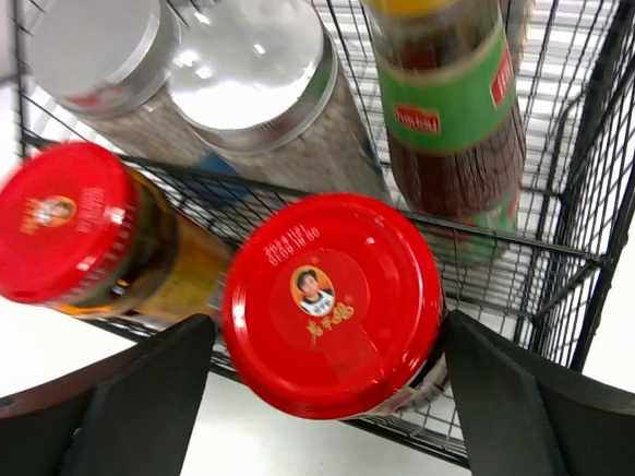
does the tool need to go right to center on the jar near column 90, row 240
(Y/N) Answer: N.
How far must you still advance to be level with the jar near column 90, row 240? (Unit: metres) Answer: 0.02 m.
